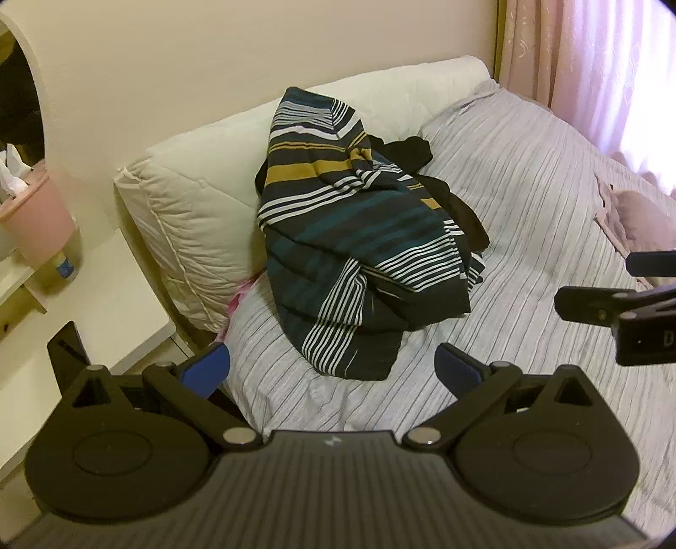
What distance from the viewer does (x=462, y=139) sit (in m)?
0.687

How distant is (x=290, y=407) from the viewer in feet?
1.255

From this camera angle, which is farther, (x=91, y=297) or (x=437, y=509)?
(x=91, y=297)

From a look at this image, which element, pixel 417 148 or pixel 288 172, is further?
pixel 417 148

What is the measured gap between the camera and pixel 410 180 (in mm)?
510

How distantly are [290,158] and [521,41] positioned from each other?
60.11 inches

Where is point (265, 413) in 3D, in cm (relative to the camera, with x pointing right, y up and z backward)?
(-9.9, -16.6, -38.5)

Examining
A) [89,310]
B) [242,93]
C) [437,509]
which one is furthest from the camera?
[242,93]

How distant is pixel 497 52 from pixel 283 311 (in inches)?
66.44

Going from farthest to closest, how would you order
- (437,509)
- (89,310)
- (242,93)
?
(242,93)
(89,310)
(437,509)

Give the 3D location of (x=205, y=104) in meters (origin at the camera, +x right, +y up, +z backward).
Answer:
(-0.249, 0.331, -0.472)

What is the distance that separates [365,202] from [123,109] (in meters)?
0.434

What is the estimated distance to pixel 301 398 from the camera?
1.282 ft

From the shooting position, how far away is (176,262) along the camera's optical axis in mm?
480

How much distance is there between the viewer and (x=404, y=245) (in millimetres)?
425

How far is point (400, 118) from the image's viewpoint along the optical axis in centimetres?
67.4

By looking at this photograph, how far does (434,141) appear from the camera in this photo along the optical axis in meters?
0.711

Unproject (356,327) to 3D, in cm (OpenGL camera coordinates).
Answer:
(2.0, -5.7, -43.7)

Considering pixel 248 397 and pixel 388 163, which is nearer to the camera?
pixel 248 397

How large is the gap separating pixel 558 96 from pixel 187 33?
167.3 cm

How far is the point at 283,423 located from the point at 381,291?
0.713 feet

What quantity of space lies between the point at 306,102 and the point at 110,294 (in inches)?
18.94

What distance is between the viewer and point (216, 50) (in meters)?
0.423
